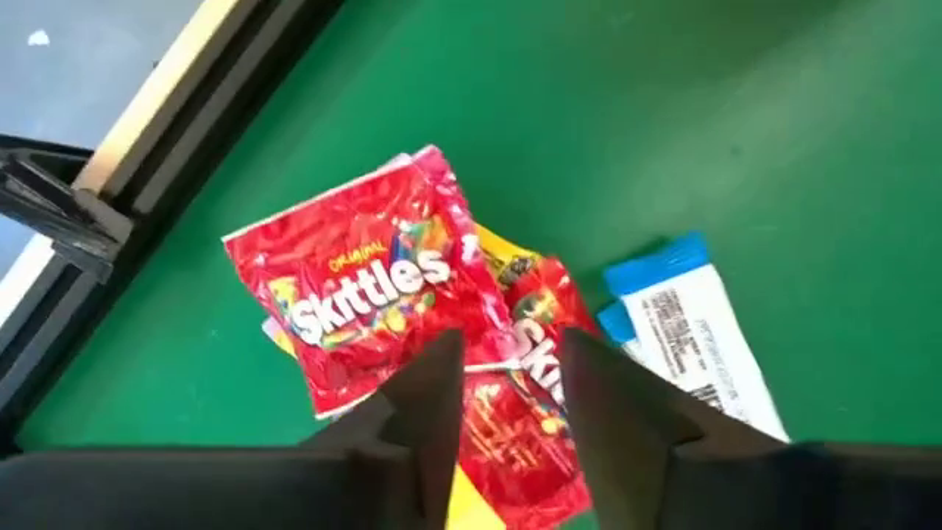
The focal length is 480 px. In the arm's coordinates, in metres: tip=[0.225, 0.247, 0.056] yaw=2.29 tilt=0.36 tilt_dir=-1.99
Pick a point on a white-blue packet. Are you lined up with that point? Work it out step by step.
White-blue packet: pixel (685, 331)
Going straight down, the gripper lands at: (528, 323)
Error right in the image ≈ 0.050 m
Error up in the image ≈ -0.002 m
Image right, in the arm's axes = (cos(yaw), sin(yaw)) = (cos(2.29), sin(2.29)) = (-0.659, 0.752)
Image up, in the arm's axes = (-sin(yaw), cos(yaw)) = (-0.752, -0.659)
Move = error right * image right + error up * image up = 0.050 * (-0.659, 0.752) + (-0.002) * (-0.752, -0.659) = (-0.031, 0.039) m
Goal = tip + move = (0.225, 0.247) + (-0.031, 0.039) = (0.194, 0.286) m
Length of the move = sqrt((-0.031)^2 + 0.039^2) = 0.050 m
Lined up (within 0.02 m)? 0.050 >= 0.02, so no
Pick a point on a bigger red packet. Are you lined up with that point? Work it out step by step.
Bigger red packet: pixel (359, 286)
Going straight down, the gripper lands at: (528, 323)
Error right in the image ≈ -0.053 m
Error up in the image ≈ 0.013 m
Image right, in the arm's axes = (cos(yaw), sin(yaw)) = (cos(2.29), sin(2.29)) = (-0.659, 0.752)
Image up, in the arm's axes = (-sin(yaw), cos(yaw)) = (-0.752, -0.659)
Move = error right * image right + error up * image up = -0.053 * (-0.659, 0.752) + 0.013 * (-0.752, -0.659) = (0.025, -0.048) m
Goal = tip + move = (0.225, 0.247) + (0.025, -0.048) = (0.250, 0.199) m
Length of the move = sqrt(0.025^2 + (-0.048)^2) = 0.054 m
Lined up (within 0.02 m)? 0.054 >= 0.02, so no
